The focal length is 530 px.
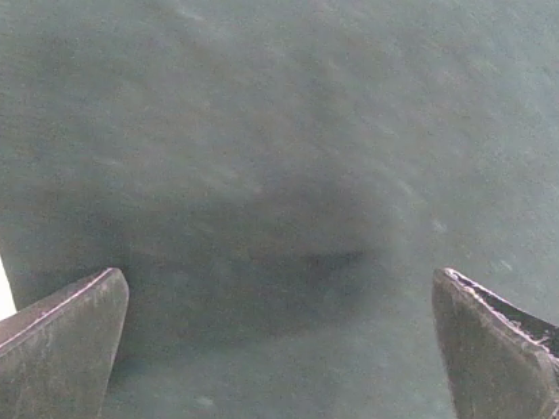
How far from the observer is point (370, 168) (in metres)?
0.166

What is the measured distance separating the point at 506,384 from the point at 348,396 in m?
0.097

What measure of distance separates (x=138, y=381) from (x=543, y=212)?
0.150 meters

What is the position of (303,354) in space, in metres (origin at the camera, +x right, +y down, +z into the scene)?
(0.008, 0.048, 0.176)

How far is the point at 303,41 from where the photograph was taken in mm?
152

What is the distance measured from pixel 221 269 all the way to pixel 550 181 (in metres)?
0.120

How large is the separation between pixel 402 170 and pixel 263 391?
0.280 ft

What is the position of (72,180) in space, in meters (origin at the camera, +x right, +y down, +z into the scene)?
(-0.056, -0.008, 0.146)

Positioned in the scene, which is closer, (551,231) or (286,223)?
(286,223)

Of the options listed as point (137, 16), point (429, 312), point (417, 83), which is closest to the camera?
point (137, 16)

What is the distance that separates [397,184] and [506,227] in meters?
0.047

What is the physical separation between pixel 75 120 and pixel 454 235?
0.410ft

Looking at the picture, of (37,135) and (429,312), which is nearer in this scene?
(37,135)

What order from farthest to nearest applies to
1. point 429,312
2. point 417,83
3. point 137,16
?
point 429,312
point 417,83
point 137,16

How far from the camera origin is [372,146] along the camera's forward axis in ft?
0.540

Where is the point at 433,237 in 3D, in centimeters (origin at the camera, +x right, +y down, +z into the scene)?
(5.3, 0.9, 17.7)

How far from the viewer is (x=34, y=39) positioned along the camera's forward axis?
13.5 centimetres

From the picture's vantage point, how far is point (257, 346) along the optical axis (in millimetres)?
171

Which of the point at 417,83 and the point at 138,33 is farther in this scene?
the point at 417,83

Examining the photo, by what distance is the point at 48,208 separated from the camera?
14.6 centimetres

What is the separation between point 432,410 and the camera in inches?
7.67

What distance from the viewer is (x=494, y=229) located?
0.183 metres

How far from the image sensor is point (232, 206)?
6.23 inches
